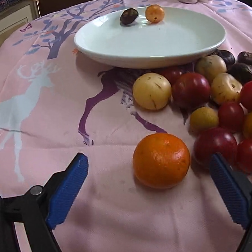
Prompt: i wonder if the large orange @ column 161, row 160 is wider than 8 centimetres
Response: no

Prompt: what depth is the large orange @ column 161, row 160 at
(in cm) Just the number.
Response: 11.4

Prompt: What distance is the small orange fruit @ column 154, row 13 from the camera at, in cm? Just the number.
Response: 31.4

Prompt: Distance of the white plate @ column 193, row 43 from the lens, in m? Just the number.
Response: 0.267

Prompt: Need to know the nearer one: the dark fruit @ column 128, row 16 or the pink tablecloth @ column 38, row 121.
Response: pink tablecloth

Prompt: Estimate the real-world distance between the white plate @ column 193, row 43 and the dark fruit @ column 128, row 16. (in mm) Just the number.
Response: 152

